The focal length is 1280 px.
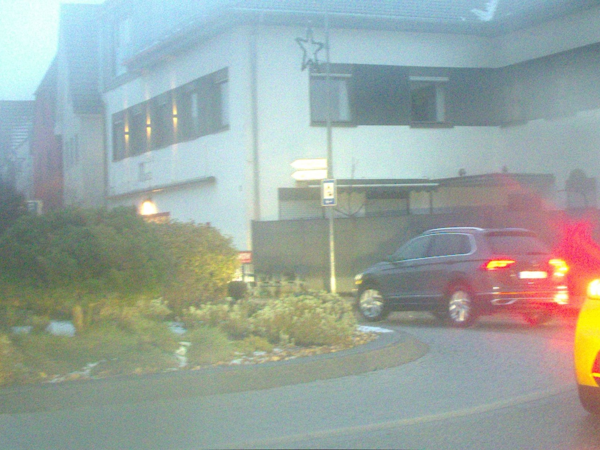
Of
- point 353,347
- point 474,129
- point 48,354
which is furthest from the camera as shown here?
point 474,129

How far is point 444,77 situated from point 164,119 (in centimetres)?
1025

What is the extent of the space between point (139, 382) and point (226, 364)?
1.50 metres

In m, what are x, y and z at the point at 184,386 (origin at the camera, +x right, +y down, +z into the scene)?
(-0.93, 1.28, 10.27)

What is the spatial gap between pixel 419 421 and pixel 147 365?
107 inches

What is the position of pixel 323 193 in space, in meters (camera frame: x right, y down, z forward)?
(0.60, -0.78, 31.95)

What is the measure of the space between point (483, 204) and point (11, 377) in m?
27.9

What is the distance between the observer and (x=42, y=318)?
529 inches

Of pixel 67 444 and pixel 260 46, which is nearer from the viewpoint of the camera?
pixel 67 444

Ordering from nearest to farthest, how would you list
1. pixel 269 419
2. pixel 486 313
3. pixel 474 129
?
pixel 269 419, pixel 486 313, pixel 474 129

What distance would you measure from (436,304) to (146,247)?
11.1 meters

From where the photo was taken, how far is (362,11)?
34.9 metres

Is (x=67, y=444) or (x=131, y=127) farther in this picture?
(x=131, y=127)

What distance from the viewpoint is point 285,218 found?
113ft

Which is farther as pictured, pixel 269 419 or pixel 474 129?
pixel 474 129

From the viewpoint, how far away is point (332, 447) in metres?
8.22

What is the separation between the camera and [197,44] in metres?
38.3

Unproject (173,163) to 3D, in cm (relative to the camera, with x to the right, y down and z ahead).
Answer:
(-407, -195, 4125)

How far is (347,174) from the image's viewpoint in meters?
31.6

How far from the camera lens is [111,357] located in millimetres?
10980

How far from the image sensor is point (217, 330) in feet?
38.8

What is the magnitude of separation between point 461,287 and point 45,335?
11068mm

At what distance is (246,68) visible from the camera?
114 ft
